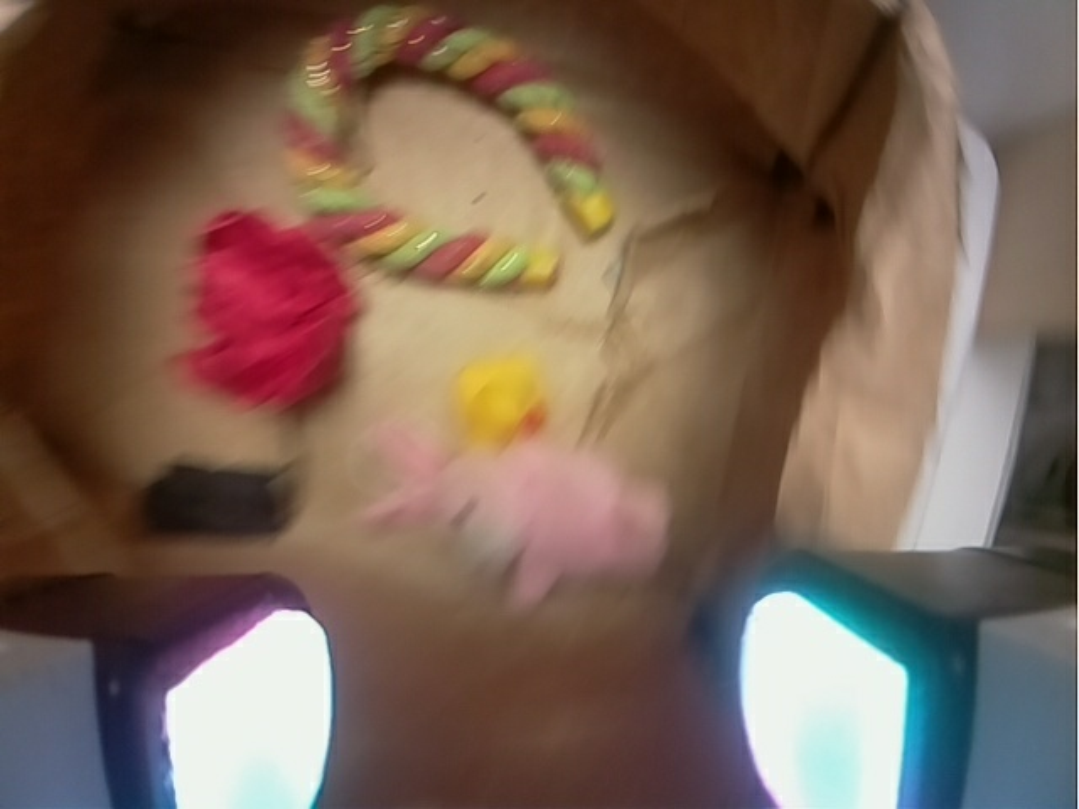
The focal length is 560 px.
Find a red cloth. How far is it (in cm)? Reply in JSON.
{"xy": [275, 310], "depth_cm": 15.1}
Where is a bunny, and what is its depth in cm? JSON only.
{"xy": [542, 506], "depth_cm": 17.2}
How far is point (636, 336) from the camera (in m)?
0.20
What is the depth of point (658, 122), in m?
0.19
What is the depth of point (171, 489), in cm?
18.8
